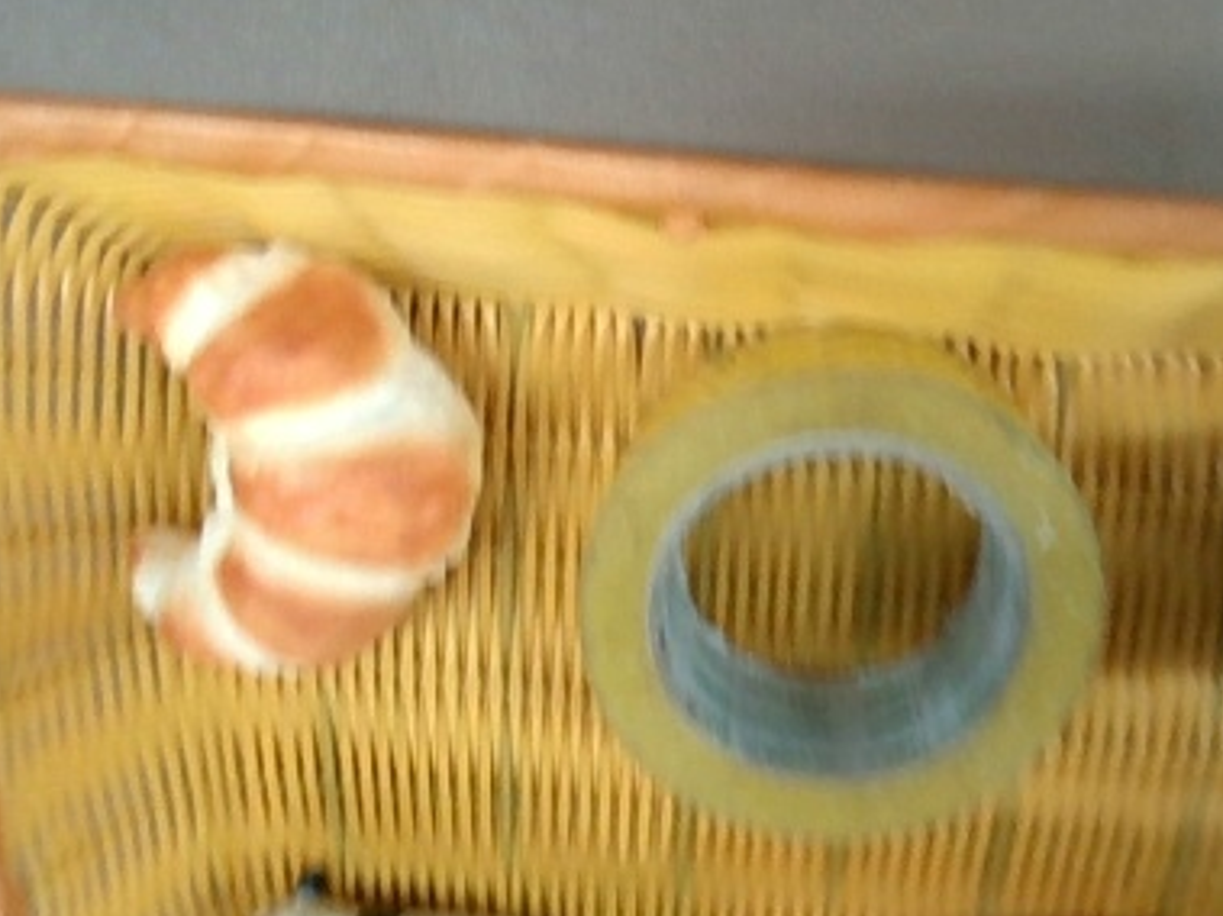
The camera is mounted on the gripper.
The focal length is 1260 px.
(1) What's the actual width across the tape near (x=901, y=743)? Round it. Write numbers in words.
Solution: eleven centimetres
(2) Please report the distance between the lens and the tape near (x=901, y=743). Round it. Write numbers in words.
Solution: twenty-nine centimetres
